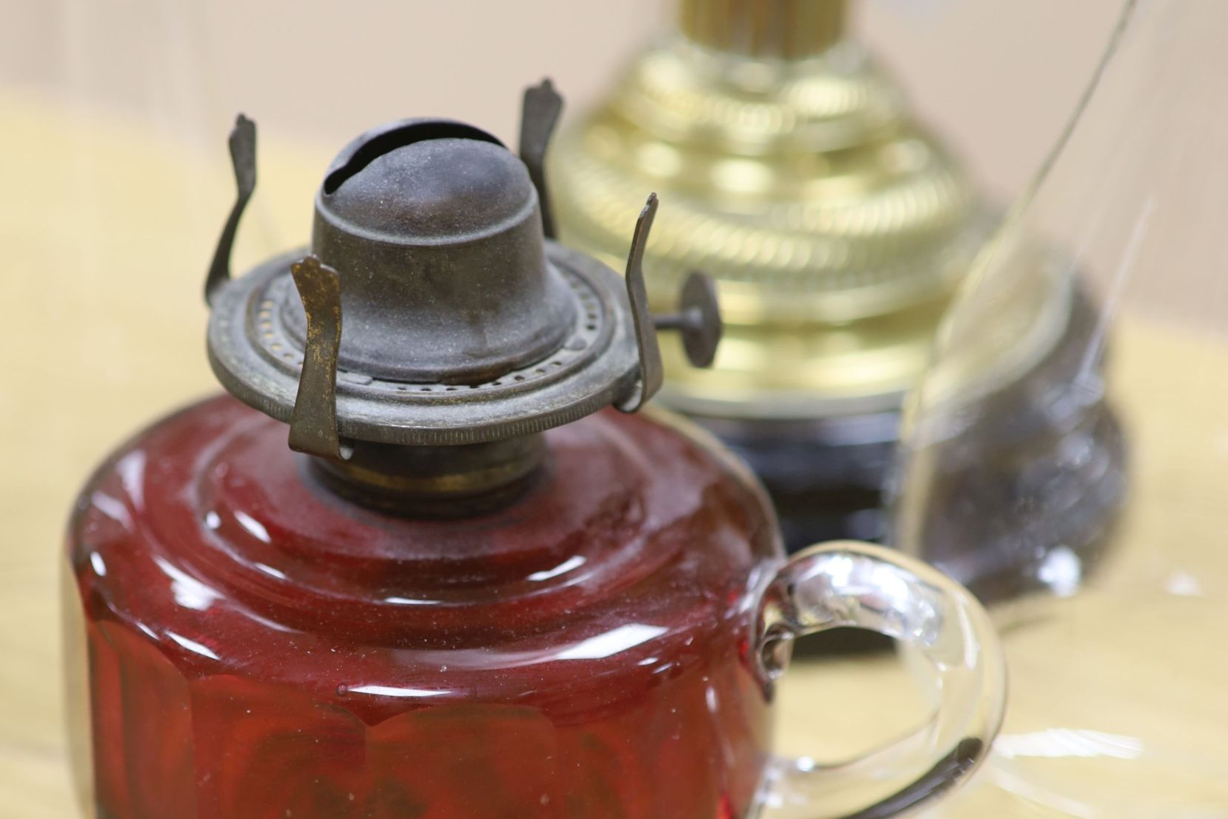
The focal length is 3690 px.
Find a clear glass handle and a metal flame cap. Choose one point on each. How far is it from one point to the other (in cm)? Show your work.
Clear glass handle: pixel (917, 752), depth ~ 58.1 cm
Metal flame cap: pixel (433, 296), depth ~ 54.5 cm
Gap across the image ~ 10.2 cm
Depth gap = 58.1 - 54.5 = 3.6 cm
Distance = sqrt(gap across the image**2 + depth gap**2) = sqrt(10.2**2 + 3.6**2) = 10.8 cm
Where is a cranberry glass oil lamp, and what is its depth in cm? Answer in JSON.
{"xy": [457, 653], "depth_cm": 54.8}
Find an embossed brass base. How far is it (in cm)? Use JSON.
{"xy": [784, 252], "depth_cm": 72.3}
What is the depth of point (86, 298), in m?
0.68
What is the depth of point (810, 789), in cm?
59.2
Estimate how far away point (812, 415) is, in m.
0.72
